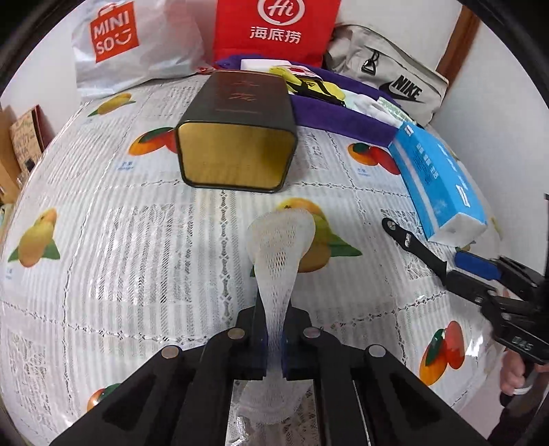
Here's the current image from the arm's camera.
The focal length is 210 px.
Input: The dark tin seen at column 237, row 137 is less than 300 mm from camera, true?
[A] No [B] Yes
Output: B
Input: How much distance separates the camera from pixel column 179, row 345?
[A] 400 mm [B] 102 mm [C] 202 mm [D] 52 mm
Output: B
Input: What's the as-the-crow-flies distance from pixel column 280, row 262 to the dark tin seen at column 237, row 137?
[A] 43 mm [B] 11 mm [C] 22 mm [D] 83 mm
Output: D
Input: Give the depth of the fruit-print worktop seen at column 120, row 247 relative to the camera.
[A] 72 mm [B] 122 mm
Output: B
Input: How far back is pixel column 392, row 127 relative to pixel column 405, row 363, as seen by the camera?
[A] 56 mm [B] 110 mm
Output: B
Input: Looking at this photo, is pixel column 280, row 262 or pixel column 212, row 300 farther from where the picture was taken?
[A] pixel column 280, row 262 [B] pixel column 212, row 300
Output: B
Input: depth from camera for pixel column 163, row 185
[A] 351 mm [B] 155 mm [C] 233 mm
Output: B
